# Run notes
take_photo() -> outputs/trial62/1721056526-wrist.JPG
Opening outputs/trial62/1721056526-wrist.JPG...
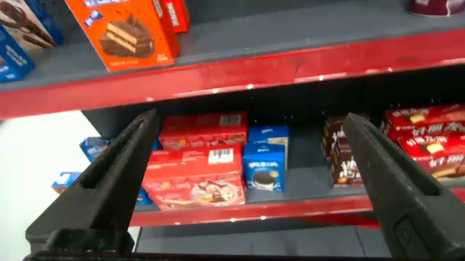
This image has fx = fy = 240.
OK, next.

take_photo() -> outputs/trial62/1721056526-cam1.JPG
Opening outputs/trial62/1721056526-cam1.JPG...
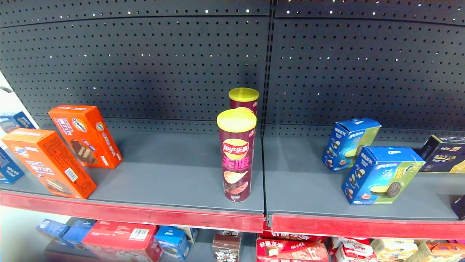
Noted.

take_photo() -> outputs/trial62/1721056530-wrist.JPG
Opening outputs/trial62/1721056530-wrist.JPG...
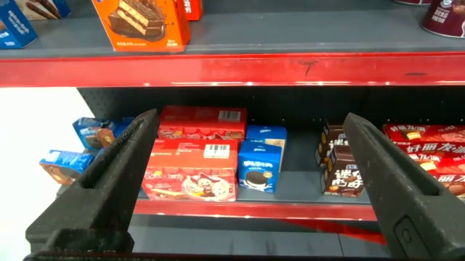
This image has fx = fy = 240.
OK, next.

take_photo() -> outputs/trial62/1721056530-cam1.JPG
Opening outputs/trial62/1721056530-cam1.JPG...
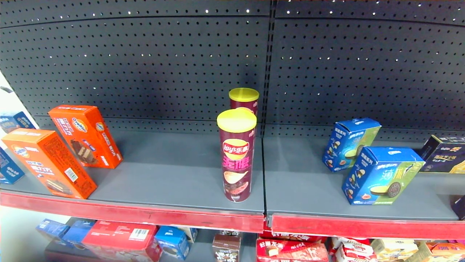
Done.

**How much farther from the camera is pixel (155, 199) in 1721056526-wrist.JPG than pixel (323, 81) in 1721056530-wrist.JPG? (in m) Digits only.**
0.401

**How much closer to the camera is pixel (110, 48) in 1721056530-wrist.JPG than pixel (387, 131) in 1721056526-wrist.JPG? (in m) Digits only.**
0.291

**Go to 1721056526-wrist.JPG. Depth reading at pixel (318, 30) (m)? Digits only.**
0.333

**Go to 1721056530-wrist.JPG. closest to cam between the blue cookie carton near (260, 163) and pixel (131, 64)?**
pixel (131, 64)

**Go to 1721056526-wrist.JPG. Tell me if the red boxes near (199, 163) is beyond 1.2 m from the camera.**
no

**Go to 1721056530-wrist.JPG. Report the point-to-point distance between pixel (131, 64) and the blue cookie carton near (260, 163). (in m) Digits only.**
0.430

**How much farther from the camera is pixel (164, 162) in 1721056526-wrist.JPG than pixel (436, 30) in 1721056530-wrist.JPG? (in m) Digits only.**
0.372

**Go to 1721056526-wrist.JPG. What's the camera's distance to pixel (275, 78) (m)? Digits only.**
0.326

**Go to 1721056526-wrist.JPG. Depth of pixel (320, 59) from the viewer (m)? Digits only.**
0.311

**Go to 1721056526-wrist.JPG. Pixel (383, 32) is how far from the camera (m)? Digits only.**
0.305

